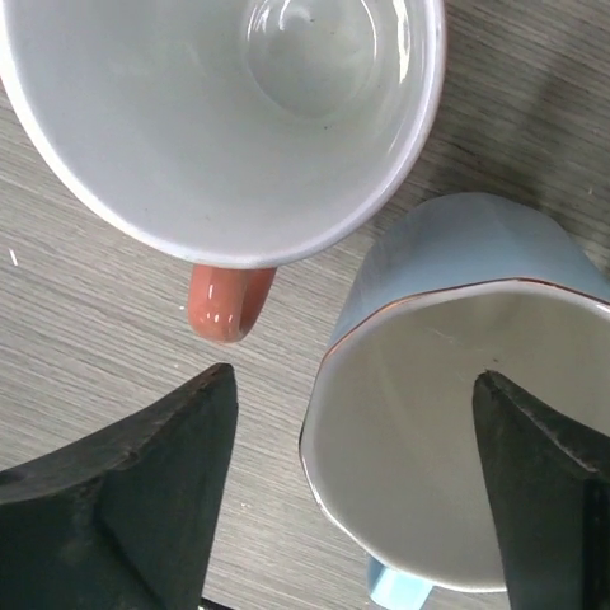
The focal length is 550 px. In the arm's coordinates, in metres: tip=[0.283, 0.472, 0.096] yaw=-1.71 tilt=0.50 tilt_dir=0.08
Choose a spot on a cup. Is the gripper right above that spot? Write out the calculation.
Cup: at (140, 101)
Where the gripper would land: (353, 378)
Error right in the picture ≈ -0.046 m
Error up in the picture ≈ 0.071 m
Picture right, in the arm's axes = (cos(yaw), sin(yaw)) = (cos(-1.71), sin(-1.71)) = (-0.139, -0.990)
Picture up, in the arm's axes = (-sin(yaw), cos(yaw)) = (0.990, -0.139)
Move = error right × picture right + error up × picture up = -0.046 × (-0.139, -0.990) + 0.071 × (0.990, -0.139) = (0.077, 0.036) m
Goal = tip + move = (0.283, 0.472) + (0.077, 0.036) = (0.360, 0.508) m
Distance to move = √(0.077² + 0.036²) = 0.085 m
Lined up (within 0.02 m)? 0.085 ≥ 0.02, so no
